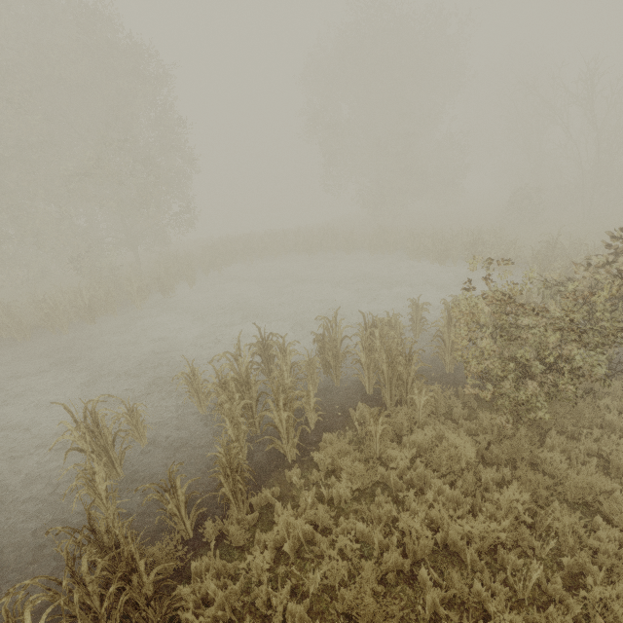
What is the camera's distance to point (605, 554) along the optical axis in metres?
4.19

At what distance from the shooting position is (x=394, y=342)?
6930mm

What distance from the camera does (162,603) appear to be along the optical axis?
4164 millimetres

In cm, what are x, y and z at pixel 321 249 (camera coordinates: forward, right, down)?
(2555, 84, -507)

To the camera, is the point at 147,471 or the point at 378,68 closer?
the point at 147,471

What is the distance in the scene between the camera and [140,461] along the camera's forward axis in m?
6.75

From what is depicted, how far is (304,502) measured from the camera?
5094mm

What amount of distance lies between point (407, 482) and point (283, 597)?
260cm

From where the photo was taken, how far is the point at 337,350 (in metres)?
8.44

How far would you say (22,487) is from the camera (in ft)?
21.3

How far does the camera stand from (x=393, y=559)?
4.22 metres

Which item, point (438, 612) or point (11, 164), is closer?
point (438, 612)

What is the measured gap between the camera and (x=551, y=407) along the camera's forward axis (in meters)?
6.05

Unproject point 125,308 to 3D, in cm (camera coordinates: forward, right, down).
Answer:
(1684, -1008, -18)

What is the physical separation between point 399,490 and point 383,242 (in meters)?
18.0

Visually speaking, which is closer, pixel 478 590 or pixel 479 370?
pixel 478 590

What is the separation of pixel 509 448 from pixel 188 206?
22327 mm

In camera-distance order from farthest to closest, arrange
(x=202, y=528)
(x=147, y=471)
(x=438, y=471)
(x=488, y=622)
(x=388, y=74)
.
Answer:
(x=388, y=74)
(x=147, y=471)
(x=438, y=471)
(x=202, y=528)
(x=488, y=622)

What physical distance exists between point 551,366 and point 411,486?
3293mm

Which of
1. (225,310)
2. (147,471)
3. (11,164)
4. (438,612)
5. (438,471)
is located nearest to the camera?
(438,612)

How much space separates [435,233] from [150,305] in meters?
17.2

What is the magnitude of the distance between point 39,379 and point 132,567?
10.3m

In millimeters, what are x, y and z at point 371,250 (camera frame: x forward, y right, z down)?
(21438, 4120, -4187)
